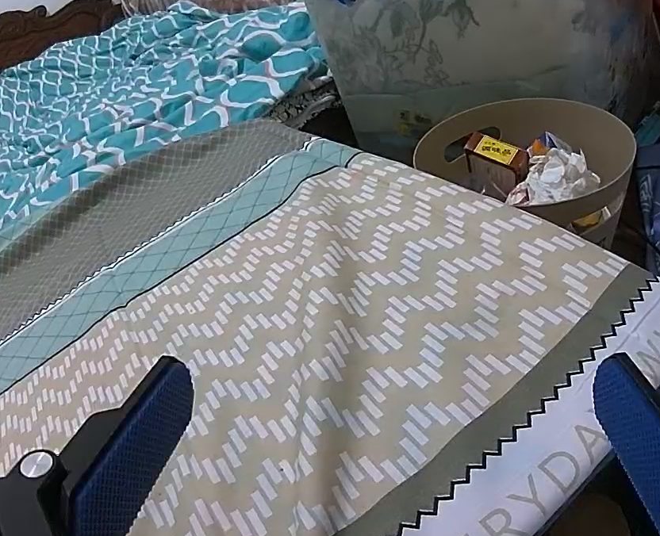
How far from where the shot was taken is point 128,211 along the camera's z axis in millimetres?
563

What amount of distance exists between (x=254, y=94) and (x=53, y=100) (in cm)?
148.5

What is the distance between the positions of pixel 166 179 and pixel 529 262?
18.98 inches

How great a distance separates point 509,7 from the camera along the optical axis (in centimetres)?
44.7

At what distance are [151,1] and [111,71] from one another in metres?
0.62

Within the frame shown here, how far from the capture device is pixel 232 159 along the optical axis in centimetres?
57.8

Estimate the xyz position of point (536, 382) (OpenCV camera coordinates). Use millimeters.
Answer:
(101, 59, 224)

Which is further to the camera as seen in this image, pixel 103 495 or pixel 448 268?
pixel 448 268

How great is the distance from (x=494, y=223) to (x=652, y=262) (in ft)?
1.14

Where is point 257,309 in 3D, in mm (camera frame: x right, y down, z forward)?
(-50, 29, 334)

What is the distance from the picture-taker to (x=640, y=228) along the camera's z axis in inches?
22.45

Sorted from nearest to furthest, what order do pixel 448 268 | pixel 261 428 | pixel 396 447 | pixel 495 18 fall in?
pixel 396 447 < pixel 261 428 < pixel 448 268 < pixel 495 18

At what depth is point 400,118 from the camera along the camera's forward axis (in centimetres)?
67.6

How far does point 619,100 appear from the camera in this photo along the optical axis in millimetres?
588

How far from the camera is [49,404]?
31.7 cm

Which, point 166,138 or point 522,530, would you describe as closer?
point 522,530

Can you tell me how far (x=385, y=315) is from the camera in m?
0.29
